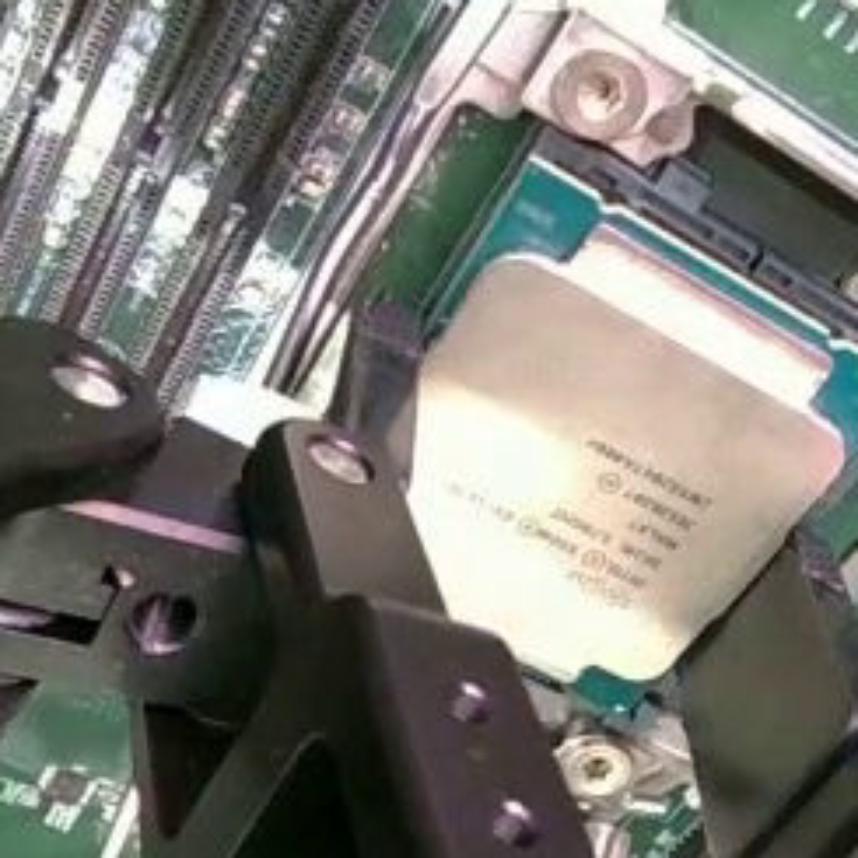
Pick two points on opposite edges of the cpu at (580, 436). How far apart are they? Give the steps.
Real size ~ 4.3 cm
Opposite edges: (428, 346), (771, 550)
Apparent size = sqrt((771 - 428)**2 + (550 - 346)**2) = 399 px
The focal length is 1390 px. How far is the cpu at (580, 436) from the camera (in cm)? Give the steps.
Distance = focal length * real size / apparent size = 1390 * 4.3 / 399 = 15.0 cm
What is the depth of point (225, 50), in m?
0.129
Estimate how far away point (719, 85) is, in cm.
12.9
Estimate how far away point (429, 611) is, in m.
0.094
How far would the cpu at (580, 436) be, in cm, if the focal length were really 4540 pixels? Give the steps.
Distance = focal length * real size / apparent size = 4540 * 4.3 / 399 = 48.9 cm
